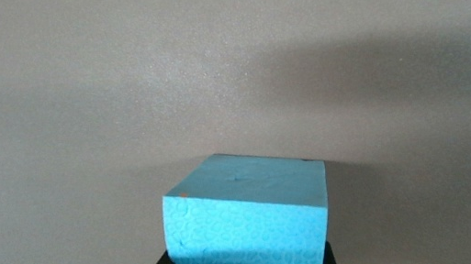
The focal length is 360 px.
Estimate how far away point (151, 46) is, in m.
0.18
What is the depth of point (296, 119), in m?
0.18
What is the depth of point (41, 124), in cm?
19.8
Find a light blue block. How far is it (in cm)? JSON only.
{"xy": [246, 217], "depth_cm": 12.9}
